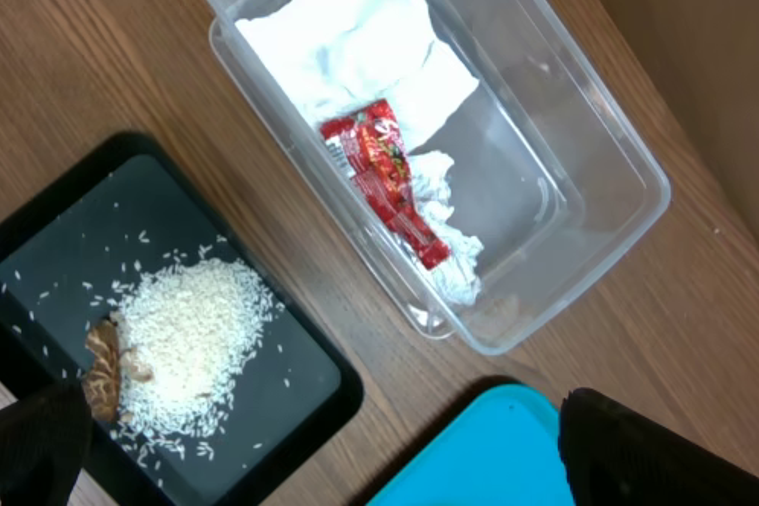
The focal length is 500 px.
Distance from the end of the fingers to the small red wrapper at (365, 142), please. A rough figure will do. -> 0.30 metres
The black tray at (124, 194) — left of the gripper or not? -> yes
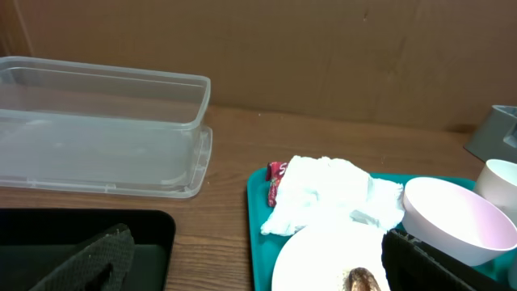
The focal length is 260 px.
Distance from the end of the fingers to the black tray at (42, 233), please. A rough figure will do. -> 0.26 metres
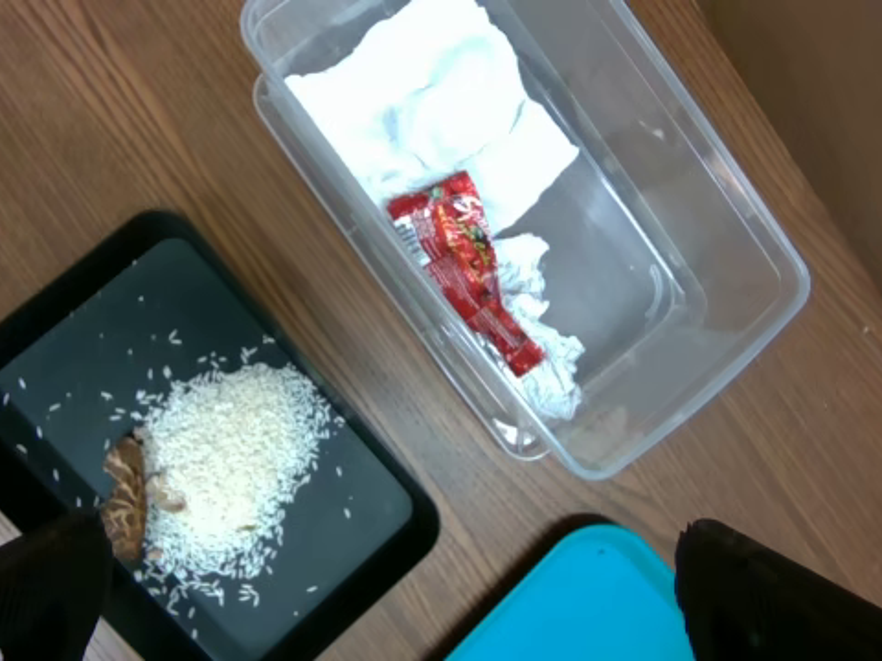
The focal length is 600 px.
Distance from the end of the fingers to the black tray at (151, 285), please. A rough figure will do. -> 0.34 metres
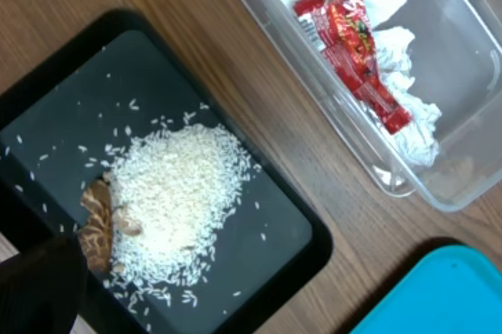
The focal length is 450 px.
Distance from the end of the fingers to the red wrapper at (331, 14), please. A rough figure will do. -> 0.30 metres
